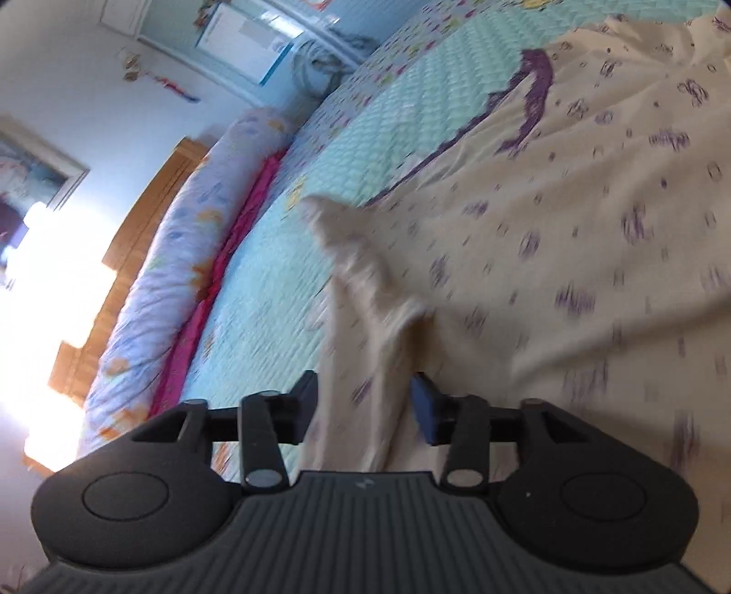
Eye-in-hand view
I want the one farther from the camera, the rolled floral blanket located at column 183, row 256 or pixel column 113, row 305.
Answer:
Pixel column 113, row 305
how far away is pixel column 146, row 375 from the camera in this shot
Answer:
Approximately 29.3 inches
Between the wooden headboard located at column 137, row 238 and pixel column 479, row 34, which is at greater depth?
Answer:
The wooden headboard located at column 137, row 238
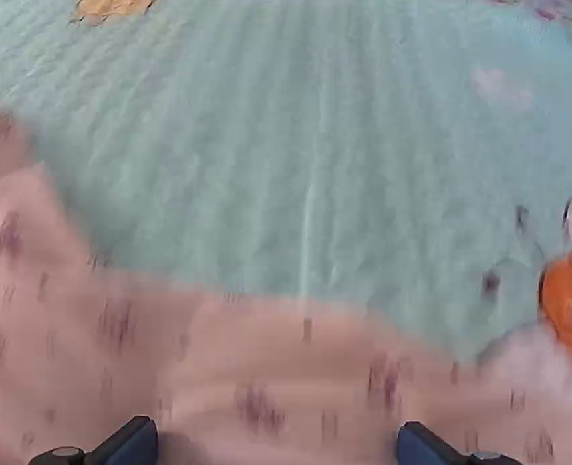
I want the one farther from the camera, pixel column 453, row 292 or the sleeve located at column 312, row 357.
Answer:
Pixel column 453, row 292
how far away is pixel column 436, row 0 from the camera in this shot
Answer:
Approximately 17.7 inches
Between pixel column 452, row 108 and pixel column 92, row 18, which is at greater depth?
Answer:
Pixel column 92, row 18
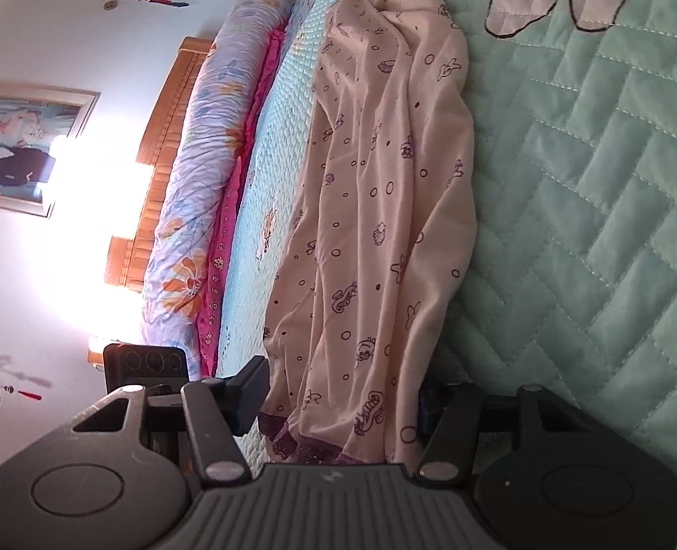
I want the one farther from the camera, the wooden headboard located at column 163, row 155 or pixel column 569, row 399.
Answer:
The wooden headboard located at column 163, row 155
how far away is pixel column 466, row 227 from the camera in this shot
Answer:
Approximately 4.8 inches
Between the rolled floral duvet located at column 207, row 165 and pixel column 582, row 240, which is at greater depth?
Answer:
The rolled floral duvet located at column 207, row 165
